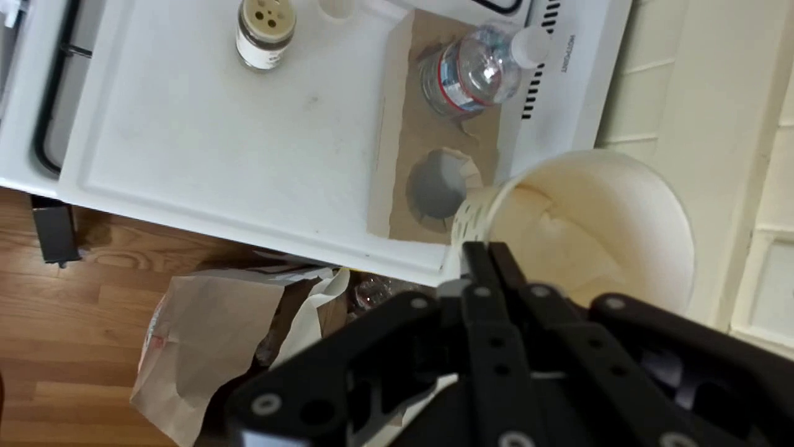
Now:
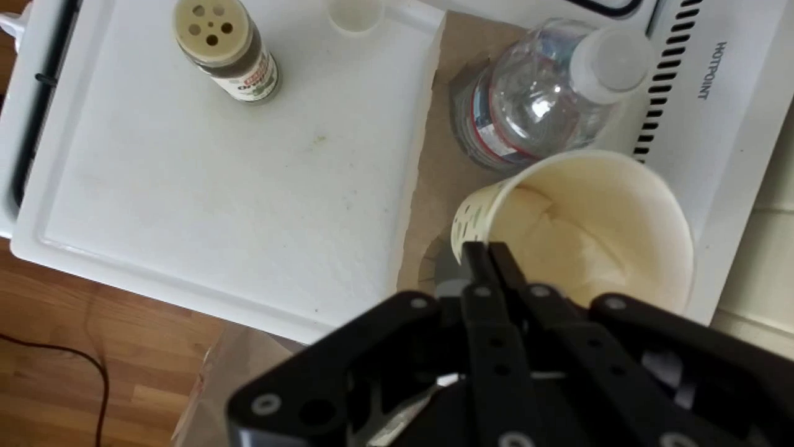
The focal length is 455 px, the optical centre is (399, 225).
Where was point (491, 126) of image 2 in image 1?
[457, 84]
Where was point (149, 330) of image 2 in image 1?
[53, 321]
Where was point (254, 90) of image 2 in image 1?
[276, 61]
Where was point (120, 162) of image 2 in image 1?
[152, 119]
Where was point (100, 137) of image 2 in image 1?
[133, 98]
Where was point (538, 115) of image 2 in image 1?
[487, 77]
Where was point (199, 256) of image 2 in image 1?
[223, 194]
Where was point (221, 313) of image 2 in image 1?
[244, 238]
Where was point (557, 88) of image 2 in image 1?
[500, 60]
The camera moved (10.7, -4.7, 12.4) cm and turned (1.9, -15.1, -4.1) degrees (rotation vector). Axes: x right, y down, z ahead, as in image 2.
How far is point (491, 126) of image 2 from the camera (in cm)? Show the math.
In image 1: (457, 84)
Lens distortion: small
Corrected for the turn = (457, 84) rotated by (-1.9, 15.1, 4.1) degrees = (595, 100)
Parallax in x = 595 − 491 = 104 px
Pixels from centre = 595 − 399 = 196 px
Depth = (focal length × move right − pixels from centre × move ahead) / parallax = (455 × 10.7 − 196 × 12.4) / 104 = (4868.5 − 2430.4) / 104 = 2438.1 / 104 = 23.4 cm
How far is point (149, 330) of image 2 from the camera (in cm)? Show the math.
In image 1: (53, 321)
Lens distortion: small
Corrected for the turn = (53, 321) rotated by (-1.9, 15.1, 4.1) degrees = (207, 304)
Parallax in x = 207 − 149 = 58 px
Pixels from centre = 207 − 399 = -192 px
Depth = (focal length × move right − pixels from centre × move ahead) / parallax = (455 × 10.7 − (-192) × 12.4) / 58 = (4868.5 − (-2380.8)) / 58 = 7249.3 / 58 = 125.0 cm
